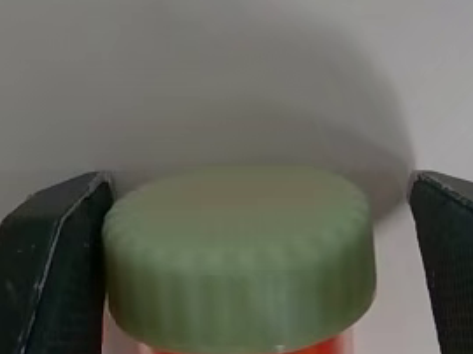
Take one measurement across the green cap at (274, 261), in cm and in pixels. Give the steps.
Real size: about 3.5 cm
Opposite edges: (107, 261), (374, 261)
Size in pixels = 374 - 107 = 267 px
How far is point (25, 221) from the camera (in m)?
0.08
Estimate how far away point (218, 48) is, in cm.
10.1
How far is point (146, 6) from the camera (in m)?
0.10
